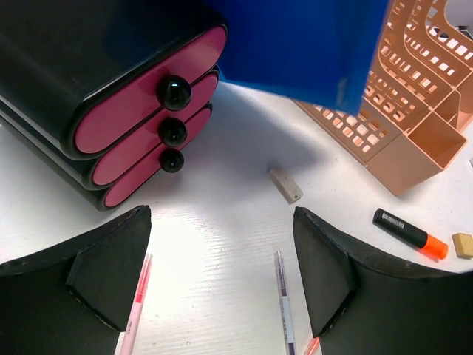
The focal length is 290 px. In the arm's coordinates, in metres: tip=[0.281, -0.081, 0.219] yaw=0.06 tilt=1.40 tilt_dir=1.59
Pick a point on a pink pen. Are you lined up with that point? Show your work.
Pink pen: at (128, 339)
Going straight down, the gripper lands at: (185, 284)
Gap right in the picture ~ -0.053 m
Gap up in the picture ~ -0.056 m
Picture right, in the arm's axes = (cos(yaw), sin(yaw)) = (cos(0.06), sin(0.06)) = (0.998, 0.060)
Picture up, in the arm's axes = (-sin(yaw), cos(yaw)) = (-0.060, 0.998)
Move = gap right * picture right + gap up * picture up = -0.053 * (0.998, 0.060) + (-0.056) * (-0.060, 0.998) = (-0.050, -0.059) m
Target = tip + move = (0.281, -0.081) + (-0.050, -0.059) = (0.231, -0.140) m
Distance to move = sqrt((-0.050)**2 + (-0.059)**2) = 0.077 m
Lined up (within 0.02 m)? 0.077 >= 0.02, so no
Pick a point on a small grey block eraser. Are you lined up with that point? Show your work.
Small grey block eraser: at (281, 177)
Going straight down, the gripper lands at: (185, 284)
Gap right in the picture ~ 0.121 m
Gap up in the picture ~ 0.143 m
Picture right, in the arm's axes = (cos(yaw), sin(yaw)) = (cos(0.06), sin(0.06)) = (0.998, 0.060)
Picture up, in the arm's axes = (-sin(yaw), cos(yaw)) = (-0.060, 0.998)
Move = gap right * picture right + gap up * picture up = 0.121 * (0.998, 0.060) + 0.143 * (-0.060, 0.998) = (0.112, 0.150) m
Target = tip + move = (0.281, -0.081) + (0.112, 0.150) = (0.393, 0.069) m
Distance to move = sqrt(0.112**2 + 0.150**2) = 0.187 m
Lined up (within 0.02 m)? 0.187 >= 0.02, so no
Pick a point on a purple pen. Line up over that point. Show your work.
Purple pen: at (288, 327)
Going straight down, the gripper lands at: (185, 284)
Gap right in the picture ~ 0.119 m
Gap up in the picture ~ -0.043 m
Picture right, in the arm's axes = (cos(yaw), sin(yaw)) = (cos(0.06), sin(0.06)) = (0.998, 0.060)
Picture up, in the arm's axes = (-sin(yaw), cos(yaw)) = (-0.060, 0.998)
Move = gap right * picture right + gap up * picture up = 0.119 * (0.998, 0.060) + (-0.043) * (-0.060, 0.998) = (0.121, -0.036) m
Target = tip + move = (0.281, -0.081) + (0.121, -0.036) = (0.402, -0.117) m
Distance to move = sqrt(0.121**2 + (-0.036)**2) = 0.126 m
Already lined up (within 0.02 m)? 0.126 >= 0.02, so no
